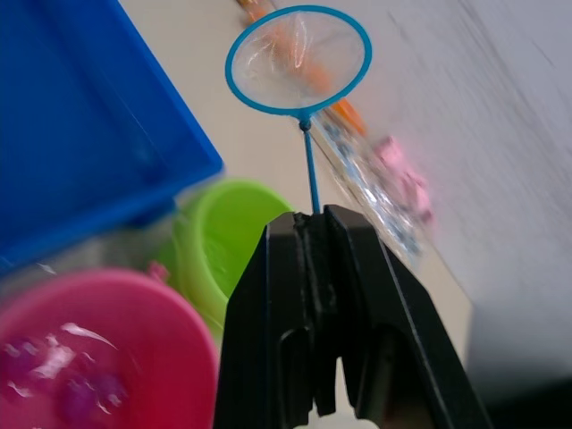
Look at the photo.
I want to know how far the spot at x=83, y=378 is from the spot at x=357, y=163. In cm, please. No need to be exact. 51 cm
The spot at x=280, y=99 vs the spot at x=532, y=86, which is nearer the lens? the spot at x=280, y=99
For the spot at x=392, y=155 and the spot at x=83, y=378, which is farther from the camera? the spot at x=392, y=155
